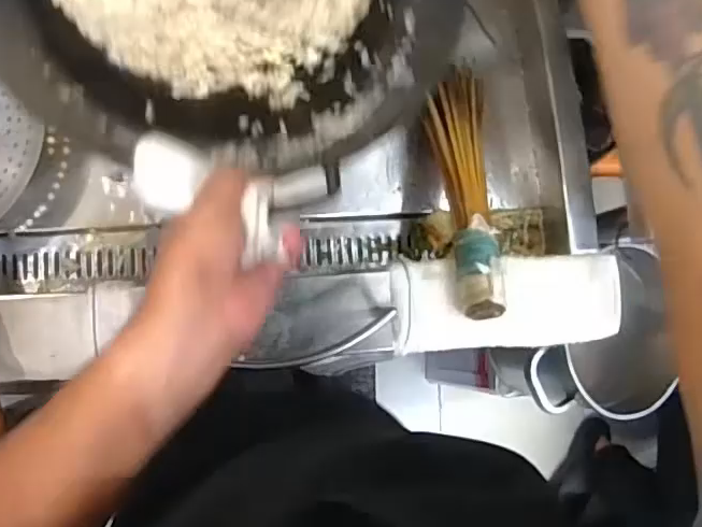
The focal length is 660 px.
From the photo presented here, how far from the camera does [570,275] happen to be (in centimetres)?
74.0

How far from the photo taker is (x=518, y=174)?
0.839 metres

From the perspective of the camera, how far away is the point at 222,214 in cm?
37.8

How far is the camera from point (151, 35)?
0.558m

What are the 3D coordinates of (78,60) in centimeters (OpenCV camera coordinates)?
(-23.4, -17.8, 52.2)

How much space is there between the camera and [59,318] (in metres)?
0.602

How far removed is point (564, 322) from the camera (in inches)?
27.54

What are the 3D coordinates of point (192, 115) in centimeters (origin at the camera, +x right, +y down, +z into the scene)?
(-13.4, -12.6, 54.3)

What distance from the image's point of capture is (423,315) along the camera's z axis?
67.8 centimetres

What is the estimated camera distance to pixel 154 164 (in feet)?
1.337

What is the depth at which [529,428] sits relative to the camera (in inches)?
59.96

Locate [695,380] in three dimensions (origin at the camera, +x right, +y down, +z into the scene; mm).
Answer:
(166, 56, 282)
